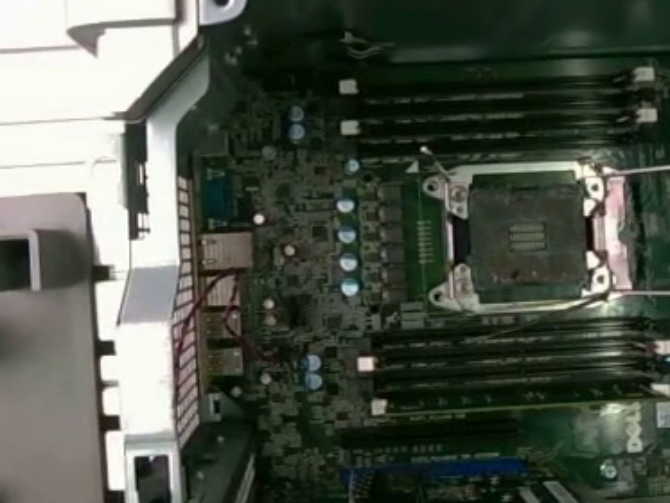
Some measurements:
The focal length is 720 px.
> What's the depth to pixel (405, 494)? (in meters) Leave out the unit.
0.145
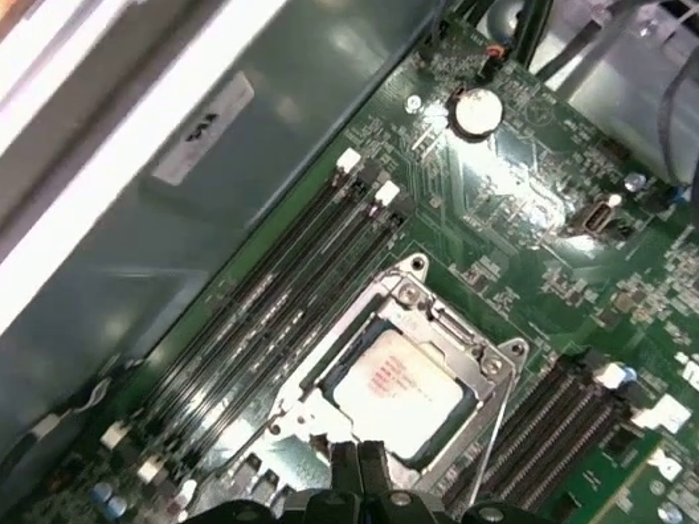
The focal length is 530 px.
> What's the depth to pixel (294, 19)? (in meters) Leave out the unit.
0.115
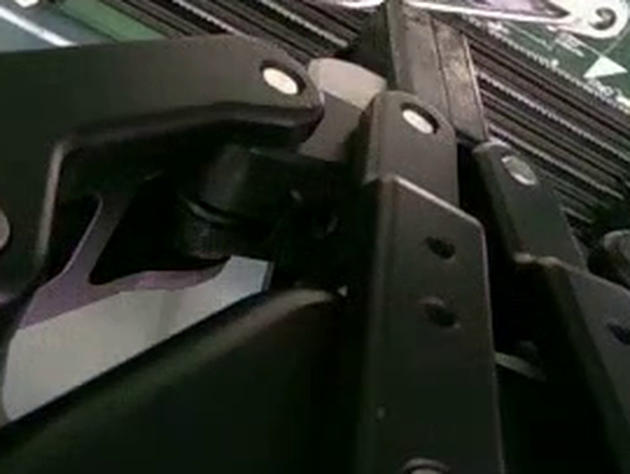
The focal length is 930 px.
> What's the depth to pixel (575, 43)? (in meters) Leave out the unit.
0.194
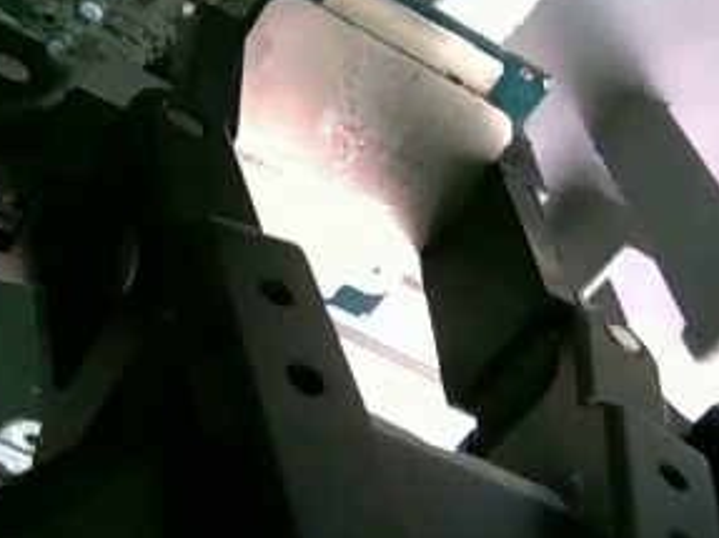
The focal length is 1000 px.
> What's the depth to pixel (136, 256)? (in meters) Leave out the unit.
0.106
